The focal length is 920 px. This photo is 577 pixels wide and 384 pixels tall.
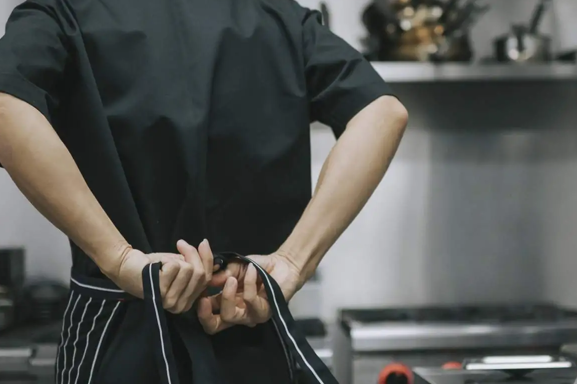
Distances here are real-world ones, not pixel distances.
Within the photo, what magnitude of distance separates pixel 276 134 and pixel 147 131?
0.55 feet

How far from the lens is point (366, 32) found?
2.47 m

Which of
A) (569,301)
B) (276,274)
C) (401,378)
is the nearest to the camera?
(276,274)

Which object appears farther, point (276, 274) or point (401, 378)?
point (401, 378)

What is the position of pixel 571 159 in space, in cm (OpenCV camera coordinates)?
(78, -9, 249)

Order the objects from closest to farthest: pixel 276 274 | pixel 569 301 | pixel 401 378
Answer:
pixel 276 274, pixel 401 378, pixel 569 301

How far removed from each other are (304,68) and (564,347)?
61cm

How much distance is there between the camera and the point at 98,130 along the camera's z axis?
3.72 feet

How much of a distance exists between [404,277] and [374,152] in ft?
4.46

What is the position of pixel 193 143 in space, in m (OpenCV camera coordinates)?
(-0.12, -0.06, 1.14)

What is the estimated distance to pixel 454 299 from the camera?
8.16 ft

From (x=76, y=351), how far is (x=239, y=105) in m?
0.37

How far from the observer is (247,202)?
119 centimetres

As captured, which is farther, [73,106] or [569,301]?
[569,301]

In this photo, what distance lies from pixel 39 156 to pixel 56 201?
0.05 meters

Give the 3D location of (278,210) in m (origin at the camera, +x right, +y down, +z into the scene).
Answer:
(-0.01, 0.02, 1.21)

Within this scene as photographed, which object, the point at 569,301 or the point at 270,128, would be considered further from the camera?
the point at 569,301

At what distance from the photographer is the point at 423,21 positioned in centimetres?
229

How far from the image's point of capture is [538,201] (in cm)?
249

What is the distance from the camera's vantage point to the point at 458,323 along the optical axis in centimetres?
204

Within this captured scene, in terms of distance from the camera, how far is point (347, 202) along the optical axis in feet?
3.76

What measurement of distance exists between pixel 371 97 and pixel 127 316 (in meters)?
0.41

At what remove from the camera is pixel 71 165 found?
1.04 m
